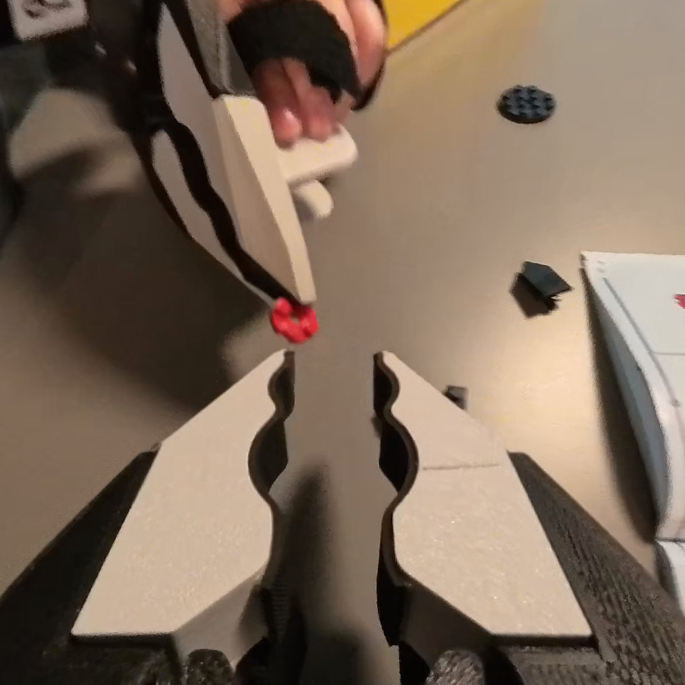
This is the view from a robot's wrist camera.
the small black brick at column 540, row 282 or the dark round studded plate at column 527, row 103 nearer camera: small black brick
more distant of the grey table at column 634, row 84 / point column 579, row 178: grey table at column 634, row 84
point column 450, row 436 distance from lens (cm): 9.8
point column 471, row 451 compared to point column 76, row 469, nearer: point column 471, row 451
distance from camera to point column 238, row 305 (cm): 21.5
Euclidean distance the dark round studded plate at column 527, row 103 to the small black brick at column 540, row 282 (cm): 14.5
point column 180, row 73 camera range (cm): 16.9
